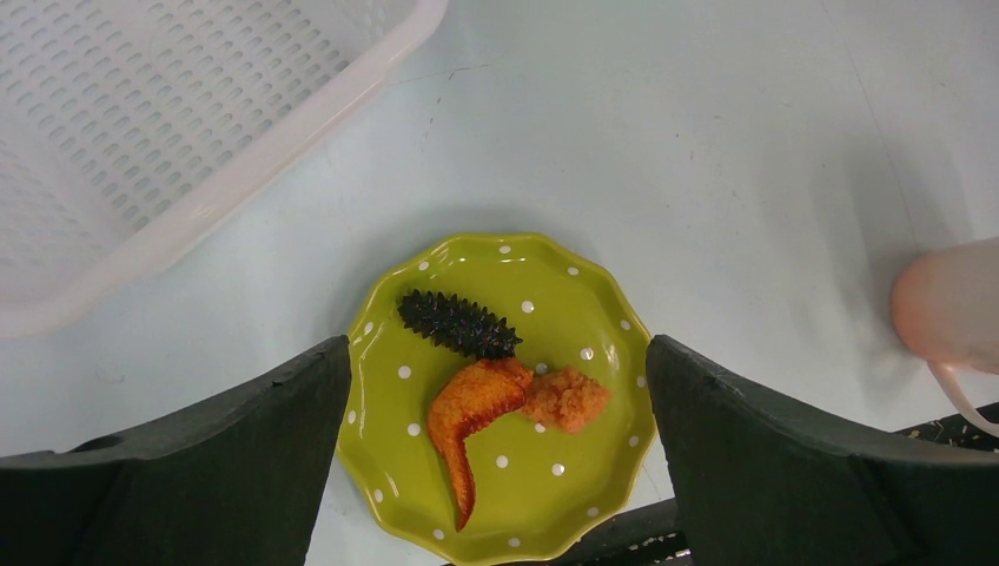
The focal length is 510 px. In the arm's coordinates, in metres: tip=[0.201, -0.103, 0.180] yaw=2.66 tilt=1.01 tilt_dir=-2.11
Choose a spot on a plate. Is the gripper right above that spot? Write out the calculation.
Plate: pixel (556, 476)
Spot straight below the gripper: (476, 350)
Offset right in the image ≈ 0.050 m
Offset up in the image ≈ -0.076 m
Image right, in the arm's axes = (cos(yaw), sin(yaw)) = (cos(2.66), sin(2.66)) = (-0.886, 0.463)
Image up, in the arm's axes = (-sin(yaw), cos(yaw)) = (-0.463, -0.886)
Move = offset right × image right + offset up × image up = 0.050 × (-0.886, 0.463) + (-0.076) × (-0.463, -0.886) = (-0.009, 0.090) m
Goal = tip + move = (0.201, -0.103) + (-0.009, 0.090) = (0.192, -0.013) m
Distance to move = √((-0.009)² + 0.090²) = 0.090 m
Lined up (within 0.02 m)? 0.090 ≥ 0.02, so no
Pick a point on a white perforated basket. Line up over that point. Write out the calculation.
White perforated basket: pixel (171, 97)
Spot straight below the gripper: (476, 350)
Offset right in the image ≈ -0.192 m
Offset up in the image ≈ 0.158 m
Image right, in the arm's axes = (cos(yaw), sin(yaw)) = (cos(2.66), sin(2.66)) = (-0.886, 0.463)
Image up, in the arm's axes = (-sin(yaw), cos(yaw)) = (-0.463, -0.886)
Move = offset right × image right + offset up × image up = -0.192 × (-0.886, 0.463) + 0.158 × (-0.463, -0.886) = (0.097, -0.229) m
Goal = tip + move = (0.201, -0.103) + (0.097, -0.229) = (0.298, -0.332) m
Distance to move = √(0.097² + (-0.229)²) = 0.249 m
Lined up already (within 0.02 m)? 0.249 ≥ 0.02, so no
